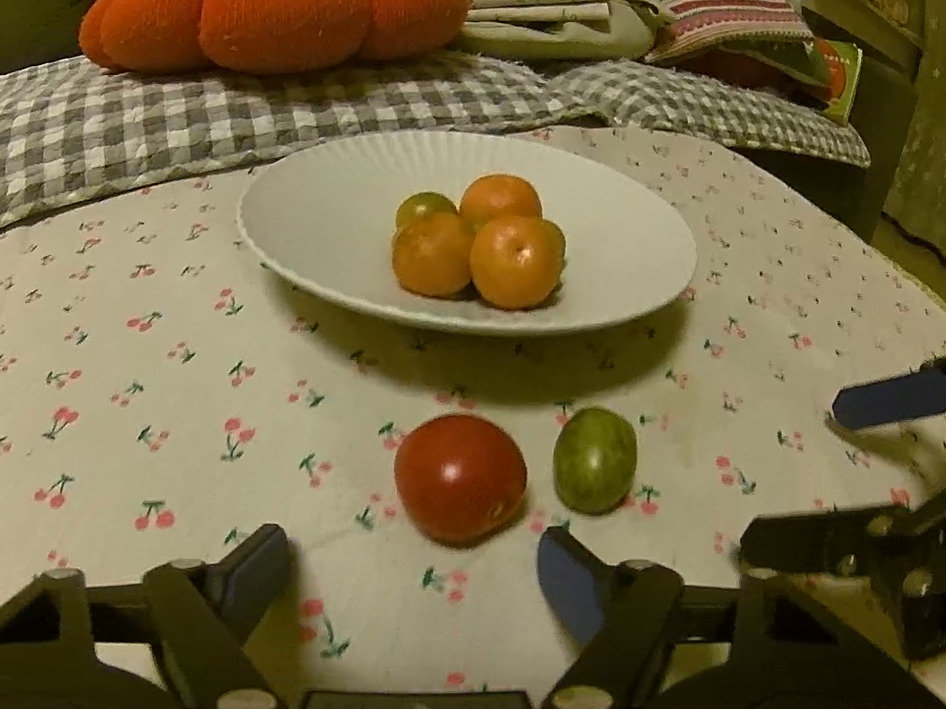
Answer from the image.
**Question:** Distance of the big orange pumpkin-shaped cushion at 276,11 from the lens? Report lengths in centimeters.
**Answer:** around 32.4 cm

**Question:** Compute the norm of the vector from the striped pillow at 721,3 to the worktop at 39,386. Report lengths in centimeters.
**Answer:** around 82.4 cm

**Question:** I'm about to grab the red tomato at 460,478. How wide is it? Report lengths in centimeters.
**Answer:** around 3.6 cm

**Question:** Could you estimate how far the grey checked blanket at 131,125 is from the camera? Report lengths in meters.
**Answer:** around 0.333 m

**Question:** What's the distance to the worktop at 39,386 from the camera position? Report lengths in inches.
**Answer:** around 8.1 in

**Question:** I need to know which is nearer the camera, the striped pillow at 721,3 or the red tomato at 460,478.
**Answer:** the red tomato

